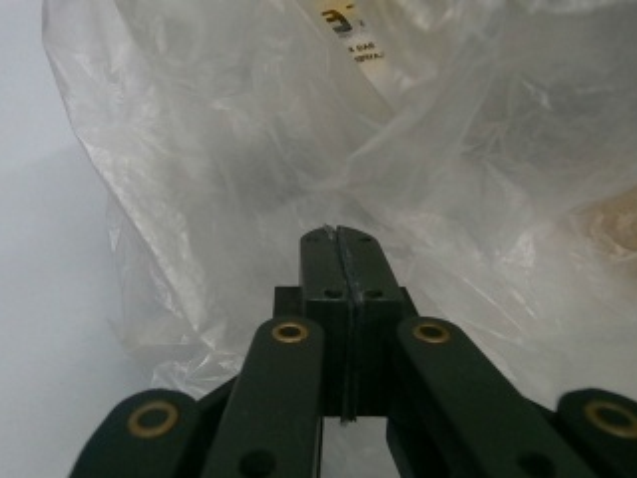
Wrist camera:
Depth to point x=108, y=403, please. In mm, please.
It's roughly 106 millimetres from the lens.
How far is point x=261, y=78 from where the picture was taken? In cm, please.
The depth is 13.5 centimetres.
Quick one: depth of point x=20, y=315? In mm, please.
116 millimetres or so.
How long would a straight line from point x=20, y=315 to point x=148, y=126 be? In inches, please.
The distance is about 2.5 inches.
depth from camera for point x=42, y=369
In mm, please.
About 109 millimetres from the camera.
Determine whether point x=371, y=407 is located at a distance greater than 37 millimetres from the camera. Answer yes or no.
yes
